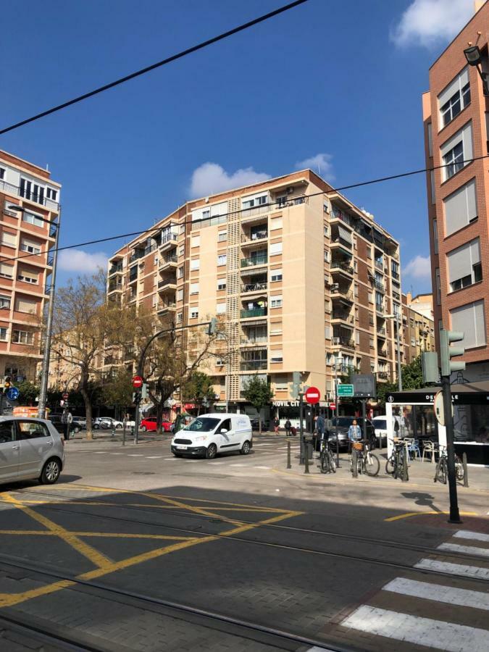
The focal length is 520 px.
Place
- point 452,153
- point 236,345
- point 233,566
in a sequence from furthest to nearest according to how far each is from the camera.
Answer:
point 236,345
point 452,153
point 233,566

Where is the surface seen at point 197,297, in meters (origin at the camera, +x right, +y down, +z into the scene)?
(-5.47, -3.32, 59.84)

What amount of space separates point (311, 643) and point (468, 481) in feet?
38.6

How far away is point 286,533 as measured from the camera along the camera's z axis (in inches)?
297

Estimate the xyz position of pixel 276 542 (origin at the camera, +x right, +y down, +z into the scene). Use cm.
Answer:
(43, 293, 697)

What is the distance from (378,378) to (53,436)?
191ft

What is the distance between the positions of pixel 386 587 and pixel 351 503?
5603 mm

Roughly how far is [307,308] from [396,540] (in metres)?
45.3

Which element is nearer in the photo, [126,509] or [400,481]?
[126,509]

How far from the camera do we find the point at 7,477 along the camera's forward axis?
1041cm

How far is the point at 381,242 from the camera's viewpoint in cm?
7175

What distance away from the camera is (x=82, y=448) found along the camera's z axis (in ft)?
89.3

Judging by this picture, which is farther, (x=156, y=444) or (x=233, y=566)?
(x=156, y=444)

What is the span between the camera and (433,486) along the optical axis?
43.6 ft

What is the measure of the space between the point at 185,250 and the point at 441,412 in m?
54.9

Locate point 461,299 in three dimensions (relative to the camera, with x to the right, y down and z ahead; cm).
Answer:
(1082, -132, 2575)

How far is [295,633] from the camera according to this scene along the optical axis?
403 centimetres

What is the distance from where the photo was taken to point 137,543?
265 inches

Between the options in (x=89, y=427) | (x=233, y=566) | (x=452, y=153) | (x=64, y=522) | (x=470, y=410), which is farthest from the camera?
(x=89, y=427)

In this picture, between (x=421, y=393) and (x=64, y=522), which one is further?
(x=421, y=393)

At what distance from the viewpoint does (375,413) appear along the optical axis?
67500mm

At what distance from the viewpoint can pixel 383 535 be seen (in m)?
7.58

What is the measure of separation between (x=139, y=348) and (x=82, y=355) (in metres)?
6.84
